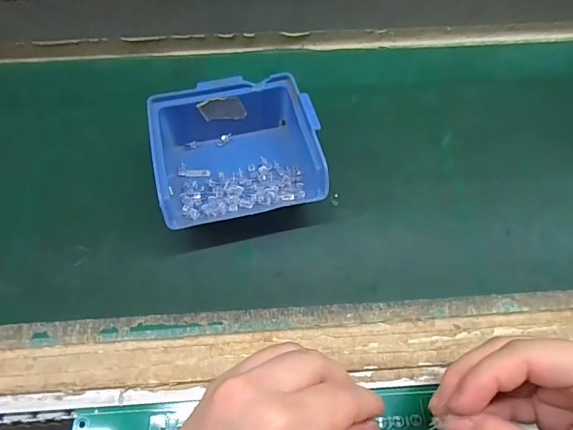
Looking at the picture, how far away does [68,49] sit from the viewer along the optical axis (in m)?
0.362

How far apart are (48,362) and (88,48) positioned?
0.852ft

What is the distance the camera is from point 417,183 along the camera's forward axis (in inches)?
12.08

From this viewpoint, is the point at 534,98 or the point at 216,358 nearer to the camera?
the point at 216,358

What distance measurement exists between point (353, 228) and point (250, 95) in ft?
0.382

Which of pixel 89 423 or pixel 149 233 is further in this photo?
pixel 149 233

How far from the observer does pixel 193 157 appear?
1.037 ft

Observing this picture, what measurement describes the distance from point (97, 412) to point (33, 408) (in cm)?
3.6

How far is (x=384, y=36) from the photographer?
1.217 ft

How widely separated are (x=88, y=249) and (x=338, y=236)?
0.168m

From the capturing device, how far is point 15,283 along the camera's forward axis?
0.886 feet

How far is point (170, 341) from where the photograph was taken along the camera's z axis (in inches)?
9.75

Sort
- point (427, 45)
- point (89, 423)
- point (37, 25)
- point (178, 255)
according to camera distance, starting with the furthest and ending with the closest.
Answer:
point (427, 45) → point (37, 25) → point (178, 255) → point (89, 423)

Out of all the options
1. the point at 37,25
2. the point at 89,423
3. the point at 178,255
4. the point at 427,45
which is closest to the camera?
the point at 89,423

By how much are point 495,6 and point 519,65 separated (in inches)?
2.20

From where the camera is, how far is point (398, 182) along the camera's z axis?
0.307m

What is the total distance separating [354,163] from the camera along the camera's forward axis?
0.316 m

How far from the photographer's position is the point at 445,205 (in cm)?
29.8

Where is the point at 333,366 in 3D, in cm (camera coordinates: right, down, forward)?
(2.4, 7.6, 21.2)

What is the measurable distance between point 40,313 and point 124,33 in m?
0.227

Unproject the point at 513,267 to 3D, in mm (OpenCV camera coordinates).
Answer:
(147, 34, 274)

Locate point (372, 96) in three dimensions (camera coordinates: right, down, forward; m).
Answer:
(0.071, -0.097, 0.349)

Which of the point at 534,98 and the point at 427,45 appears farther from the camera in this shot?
the point at 427,45
